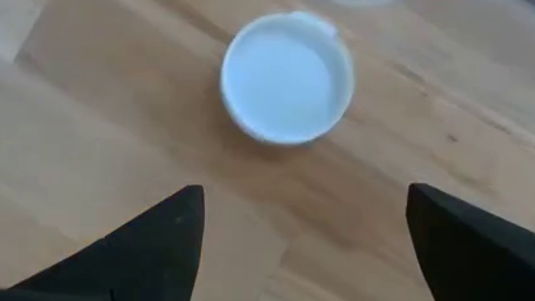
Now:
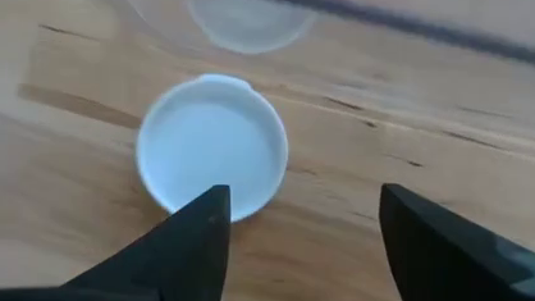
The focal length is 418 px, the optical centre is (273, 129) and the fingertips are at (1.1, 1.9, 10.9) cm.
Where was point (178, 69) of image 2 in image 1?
[275, 0]
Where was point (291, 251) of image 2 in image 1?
[326, 183]
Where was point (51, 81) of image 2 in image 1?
out of view
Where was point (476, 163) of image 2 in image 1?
[505, 153]
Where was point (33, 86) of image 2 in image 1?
out of view
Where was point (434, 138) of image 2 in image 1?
[475, 121]
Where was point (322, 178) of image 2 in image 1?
[367, 129]
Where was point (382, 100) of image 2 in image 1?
[440, 76]
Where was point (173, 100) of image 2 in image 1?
[264, 27]
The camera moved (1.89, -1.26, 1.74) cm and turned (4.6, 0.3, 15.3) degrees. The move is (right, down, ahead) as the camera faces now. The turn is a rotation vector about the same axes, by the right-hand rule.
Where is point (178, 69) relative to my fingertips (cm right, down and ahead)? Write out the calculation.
Same point in image 1: (275, 0)
Lens distortion: small
With the camera's turn undone = (275, 0) rotated by (-4.6, -0.3, -15.3) degrees = (244, 40)
Shift in x = 244 - 178 = 66 px
Pixels from centre = 244 - 273 = -29 px
Depth = (focal length × move right - pixels from centre × move ahead) / shift = (418 × 1.89 - (-29) × 1.74) / 66 = (790.02 - (-50.46)) / 66 = 840.48 / 66 = 12.7 cm
Right of the camera = (x - centre x) × depth / focal length = (178 - 273) × 12.7 / 418 = -2.9 cm
Down from the camera = (y - centre y) × depth / focal length = (69 - 129) × 12.7 / 418 = -1.8 cm
Offset = (right, down, depth) - fingertips = (-2.9, -1.8, 12.7) - (1.1, 1.9, 10.9) = (-4.0, -3.7, 1.8) cm
Between the fingers? no
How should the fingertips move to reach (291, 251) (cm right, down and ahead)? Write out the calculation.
Same point in image 1: (326, 183)
Lens distortion: small
With the camera's turn undone = (326, 183) rotated by (-4.6, -0.3, -15.3) degrees = (341, 201)
Shift in x = 341 - 291 = 50 px
Pixels from centre = 341 - 273 = 68 px
Depth = (focal length × move right - pixels from centre × move ahead) / shift = (418 × 1.89 - 68 × 1.74) / 50 = (790.02 - 118.32) / 50 = 671.7 / 50 = 13.4 cm
Right of the camera = (x - centre x) × depth / focal length = (291 - 273) × 13.4 / 418 = 0.6 cm
Down from the camera = (y - centre y) × depth / focal length = (251 - 129) × 13.4 / 418 = 3.9 cm
Offset = (right, down, depth) - fingertips = (0.6, 3.9, 13.4) - (1.1, 1.9, 10.9) = (-0.5, 2.0, 2.5) cm
Between the fingers? no
